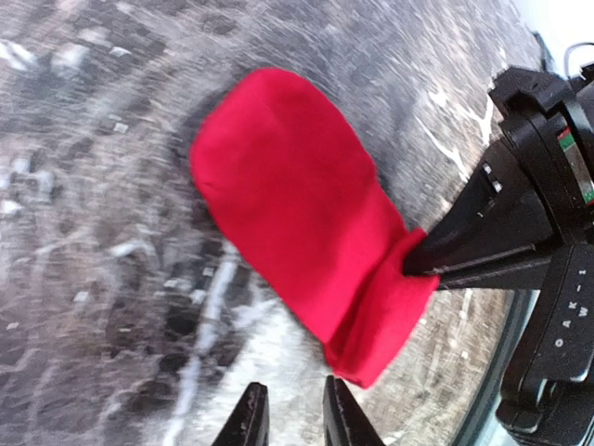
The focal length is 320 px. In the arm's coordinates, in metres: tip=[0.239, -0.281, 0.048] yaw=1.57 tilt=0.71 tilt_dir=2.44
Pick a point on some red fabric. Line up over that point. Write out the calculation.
Red fabric: at (283, 171)
Going straight down, the gripper lands at: (250, 357)
Offset right in the image ~ 0.013 m
Offset up in the image ~ 0.077 m
Image right, in the arm's axes = (cos(yaw), sin(yaw)) = (cos(1.57), sin(1.57)) = (0.001, 1.000)
Image up, in the arm's axes = (-sin(yaw), cos(yaw)) = (-1.000, 0.001)
Move = offset right * image right + offset up * image up = 0.013 * (0.001, 1.000) + 0.077 * (-1.000, 0.001) = (-0.077, 0.013) m
New position = tip + move = (0.239, -0.281) + (-0.077, 0.013) = (0.162, -0.268) m
Length of the move = sqrt((-0.077)**2 + 0.013**2) = 0.078 m
Lined up before the move (within 0.02 m)? 0.078 >= 0.02, so no
